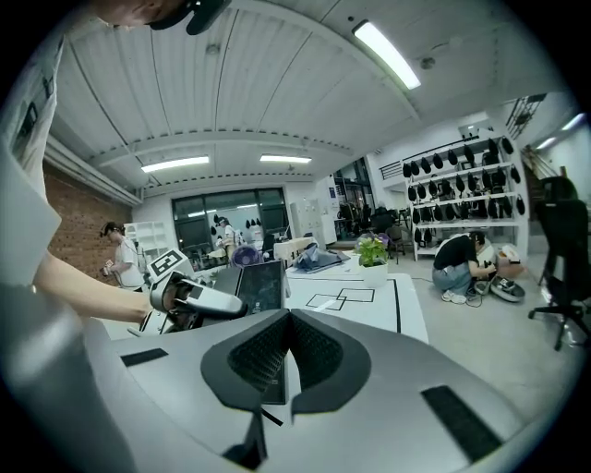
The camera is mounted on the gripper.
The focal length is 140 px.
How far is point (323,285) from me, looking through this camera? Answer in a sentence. From the lens, point (323,285) is about 46 centimetres away.
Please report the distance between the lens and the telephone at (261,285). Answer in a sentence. The distance from the camera to the telephone at (261,285) is 19 centimetres.
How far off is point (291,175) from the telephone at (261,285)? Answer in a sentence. Point (291,175) lies at a distance from the telephone at (261,285) of about 494 centimetres.
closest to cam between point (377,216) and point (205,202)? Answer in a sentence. Between point (377,216) and point (205,202), the one closer to the camera is point (377,216).
